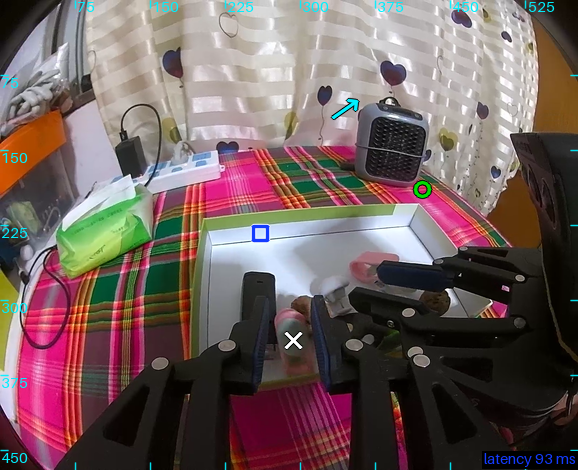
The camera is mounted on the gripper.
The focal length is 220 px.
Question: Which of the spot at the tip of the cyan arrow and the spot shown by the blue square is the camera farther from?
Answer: The spot at the tip of the cyan arrow

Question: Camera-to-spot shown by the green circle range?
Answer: About 34.5 centimeters

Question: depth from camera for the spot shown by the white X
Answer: About 11.8 centimeters

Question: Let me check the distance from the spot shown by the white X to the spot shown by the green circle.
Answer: About 36.5 centimeters

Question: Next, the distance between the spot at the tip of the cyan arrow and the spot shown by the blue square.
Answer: About 39.4 centimeters

